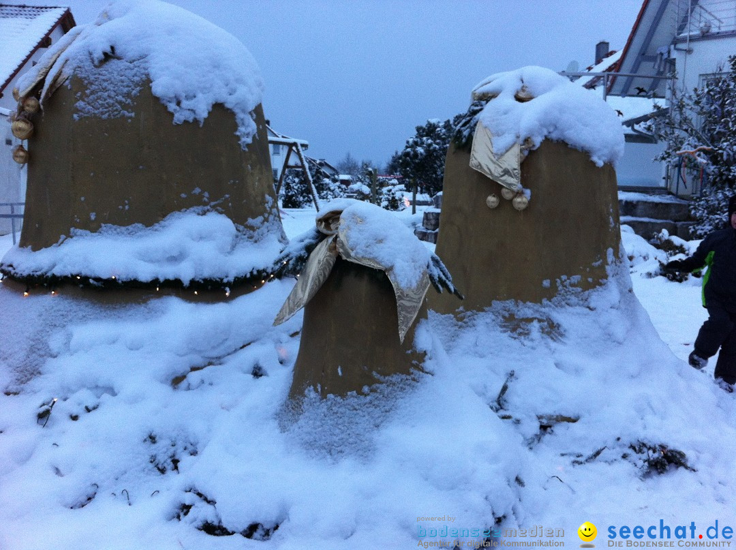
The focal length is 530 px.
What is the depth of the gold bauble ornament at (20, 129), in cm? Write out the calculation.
Edge pixels: (11, 129), (33, 129)
Actual span ≈ 13.8 cm
Apparent span = 33 - 11 = 22 px
Depth = focal length * actual span / apparent span = 530 * 13.8 / 22 = 332.5 cm
